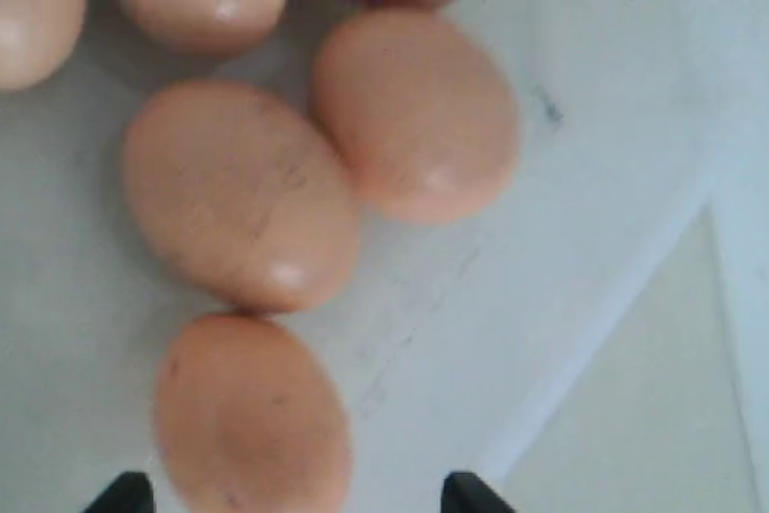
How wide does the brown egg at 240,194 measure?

Around 0.06 meters.

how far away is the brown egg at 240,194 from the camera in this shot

Around 0.15 meters.

